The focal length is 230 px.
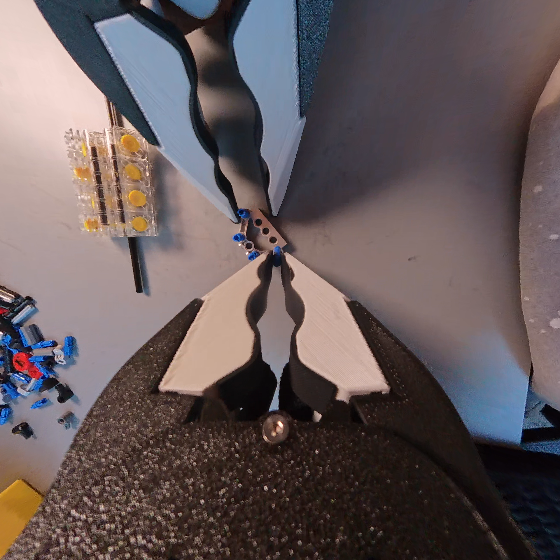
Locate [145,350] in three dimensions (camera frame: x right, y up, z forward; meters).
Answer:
(-0.043, -0.022, 0.075)

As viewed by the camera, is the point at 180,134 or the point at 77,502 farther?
the point at 180,134

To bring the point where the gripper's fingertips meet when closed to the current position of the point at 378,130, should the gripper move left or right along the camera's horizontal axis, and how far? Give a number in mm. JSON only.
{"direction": "right", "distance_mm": 65}

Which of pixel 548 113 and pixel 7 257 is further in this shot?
pixel 7 257

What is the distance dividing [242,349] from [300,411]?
153mm

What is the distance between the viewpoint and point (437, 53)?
0.145 meters

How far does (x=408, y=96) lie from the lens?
15.0 cm

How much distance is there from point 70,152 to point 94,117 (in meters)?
0.036

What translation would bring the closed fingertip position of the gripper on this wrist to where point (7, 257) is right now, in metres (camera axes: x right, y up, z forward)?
(-0.216, 0.003, 0.033)

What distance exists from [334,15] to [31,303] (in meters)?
0.302

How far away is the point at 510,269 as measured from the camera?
0.169 m

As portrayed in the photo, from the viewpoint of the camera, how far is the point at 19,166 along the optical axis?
0.171 m

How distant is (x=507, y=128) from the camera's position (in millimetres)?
151

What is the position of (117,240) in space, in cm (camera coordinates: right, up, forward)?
(-12.4, 3.0, 17.9)

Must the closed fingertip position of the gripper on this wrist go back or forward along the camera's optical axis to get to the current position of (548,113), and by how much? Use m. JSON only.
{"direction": "back", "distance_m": 0.026}

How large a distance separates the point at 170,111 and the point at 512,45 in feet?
0.666

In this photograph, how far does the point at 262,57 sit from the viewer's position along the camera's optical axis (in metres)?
0.091

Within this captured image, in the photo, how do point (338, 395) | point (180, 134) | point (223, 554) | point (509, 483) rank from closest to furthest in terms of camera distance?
point (223, 554)
point (338, 395)
point (180, 134)
point (509, 483)

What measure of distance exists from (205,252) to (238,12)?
128mm

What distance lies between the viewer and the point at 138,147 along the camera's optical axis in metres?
0.150

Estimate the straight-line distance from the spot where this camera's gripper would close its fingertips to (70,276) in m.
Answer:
0.171

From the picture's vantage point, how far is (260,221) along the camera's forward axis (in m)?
0.171

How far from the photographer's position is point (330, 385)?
65 mm

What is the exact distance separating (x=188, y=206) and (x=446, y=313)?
0.685 ft

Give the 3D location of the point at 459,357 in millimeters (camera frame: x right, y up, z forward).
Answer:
(141, -61, 184)

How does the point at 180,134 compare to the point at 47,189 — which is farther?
the point at 47,189

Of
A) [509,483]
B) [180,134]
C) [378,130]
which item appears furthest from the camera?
[509,483]
